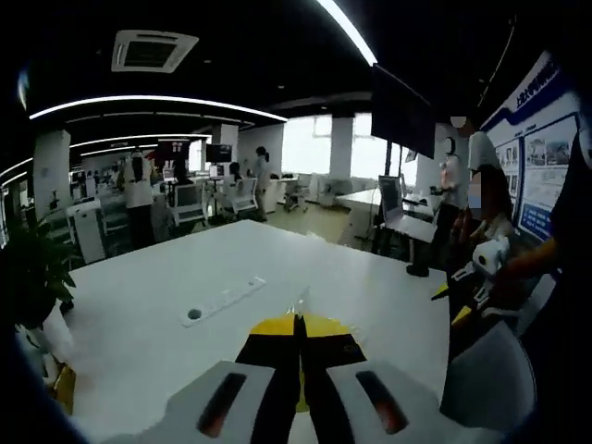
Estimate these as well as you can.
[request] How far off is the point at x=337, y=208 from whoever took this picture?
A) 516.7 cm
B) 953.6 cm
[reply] A) 516.7 cm
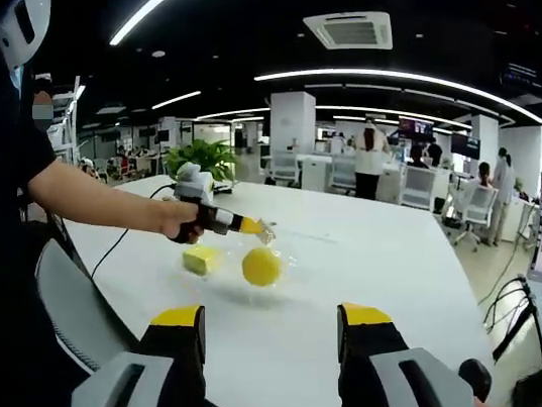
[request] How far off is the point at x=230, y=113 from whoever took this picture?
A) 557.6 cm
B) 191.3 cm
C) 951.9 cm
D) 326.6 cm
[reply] A) 557.6 cm
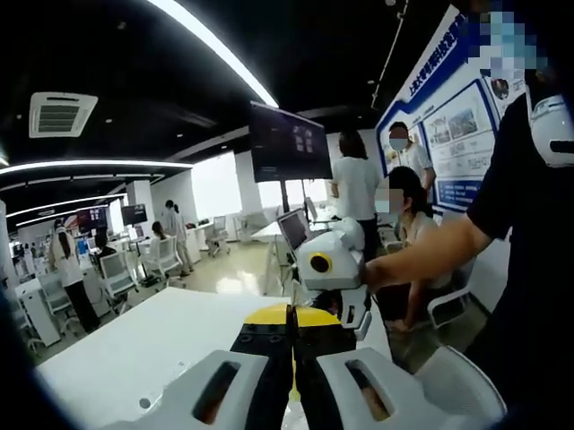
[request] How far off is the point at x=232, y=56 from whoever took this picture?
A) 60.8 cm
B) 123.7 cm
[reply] B) 123.7 cm
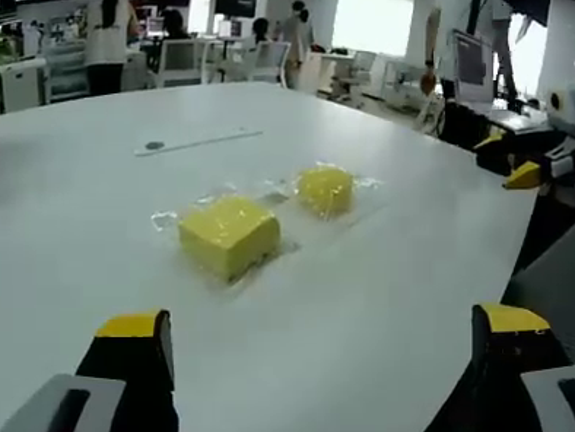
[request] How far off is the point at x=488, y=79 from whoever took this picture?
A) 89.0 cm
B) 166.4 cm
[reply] A) 89.0 cm
